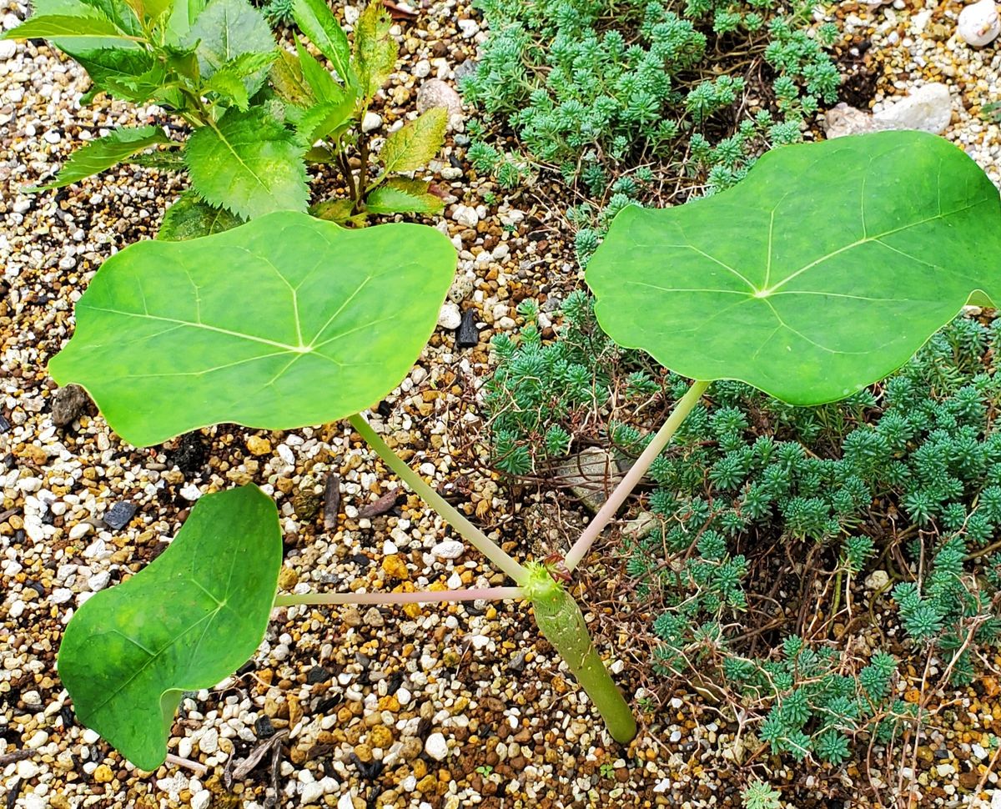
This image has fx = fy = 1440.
For this image, is the camera closer to the green leaf blade @ <256, 324> or not, when compared with the small grey stone @ <919, 110>?
yep
Tell me the distance between the camera and pixel <12, 187>.
approx. 49.7 cm
Estimate the distance between the camera and pixel <837, 414>.
approx. 39.8 cm
What distance separates pixel <108, 454> from the camera?
approx. 43.9 cm
Can you tell how far pixel <669, 530> is from the camera?
approx. 39.4 cm
